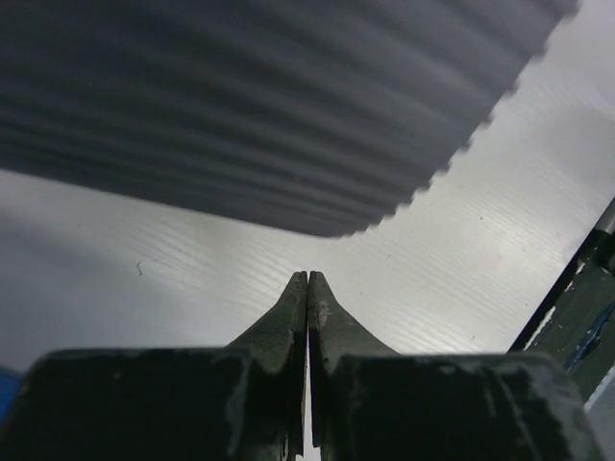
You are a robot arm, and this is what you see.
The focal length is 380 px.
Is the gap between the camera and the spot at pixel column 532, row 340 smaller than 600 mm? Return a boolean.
True
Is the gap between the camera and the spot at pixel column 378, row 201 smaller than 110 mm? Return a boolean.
False
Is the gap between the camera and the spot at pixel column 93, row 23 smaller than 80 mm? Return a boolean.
False
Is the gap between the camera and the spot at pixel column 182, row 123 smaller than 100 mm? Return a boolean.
False
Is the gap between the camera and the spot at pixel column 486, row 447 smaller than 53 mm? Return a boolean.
True
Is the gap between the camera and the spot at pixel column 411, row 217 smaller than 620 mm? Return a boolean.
True
